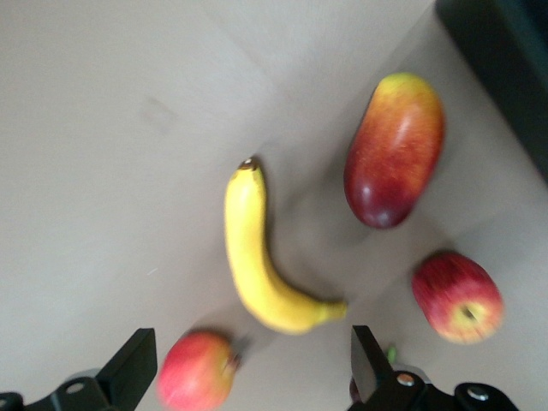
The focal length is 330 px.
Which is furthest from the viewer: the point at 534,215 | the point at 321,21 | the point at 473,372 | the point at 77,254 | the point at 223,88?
the point at 473,372

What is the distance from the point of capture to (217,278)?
0.354 meters

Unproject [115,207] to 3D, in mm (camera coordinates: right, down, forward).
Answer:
(-161, -2, 330)

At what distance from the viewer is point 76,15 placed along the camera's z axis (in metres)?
0.268

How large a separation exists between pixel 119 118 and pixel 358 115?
212 mm

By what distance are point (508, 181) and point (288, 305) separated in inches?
9.15

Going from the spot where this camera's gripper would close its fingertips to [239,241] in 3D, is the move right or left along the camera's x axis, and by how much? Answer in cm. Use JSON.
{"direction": "left", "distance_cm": 2.3}

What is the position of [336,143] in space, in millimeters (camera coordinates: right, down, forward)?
(52, -58, 293)

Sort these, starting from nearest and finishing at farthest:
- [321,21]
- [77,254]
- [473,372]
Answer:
[321,21], [77,254], [473,372]

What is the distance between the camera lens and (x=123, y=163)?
312mm

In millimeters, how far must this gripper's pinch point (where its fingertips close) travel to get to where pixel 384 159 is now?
152

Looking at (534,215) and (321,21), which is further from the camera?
(534,215)

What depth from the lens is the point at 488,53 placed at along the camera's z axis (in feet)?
0.850

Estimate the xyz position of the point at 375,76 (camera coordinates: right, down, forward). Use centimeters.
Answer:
(8.1, -10.9, 27.1)

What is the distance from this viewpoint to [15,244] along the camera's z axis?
0.352 m

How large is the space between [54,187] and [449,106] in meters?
0.374

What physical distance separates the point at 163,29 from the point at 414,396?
0.970ft

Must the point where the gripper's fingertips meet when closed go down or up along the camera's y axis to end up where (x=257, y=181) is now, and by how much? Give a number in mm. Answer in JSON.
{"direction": "up", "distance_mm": 86}

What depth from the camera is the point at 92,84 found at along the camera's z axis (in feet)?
0.941

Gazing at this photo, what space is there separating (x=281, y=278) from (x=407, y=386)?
25.2 centimetres

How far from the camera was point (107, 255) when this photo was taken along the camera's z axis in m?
0.351

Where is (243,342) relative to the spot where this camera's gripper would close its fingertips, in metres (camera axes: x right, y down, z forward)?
(-0.028, 0.093, 0.220)

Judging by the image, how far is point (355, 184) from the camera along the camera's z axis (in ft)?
0.842

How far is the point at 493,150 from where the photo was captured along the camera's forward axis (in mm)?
287

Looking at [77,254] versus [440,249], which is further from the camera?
[77,254]

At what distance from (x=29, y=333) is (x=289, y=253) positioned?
0.336m

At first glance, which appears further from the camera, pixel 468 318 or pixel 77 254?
pixel 77 254
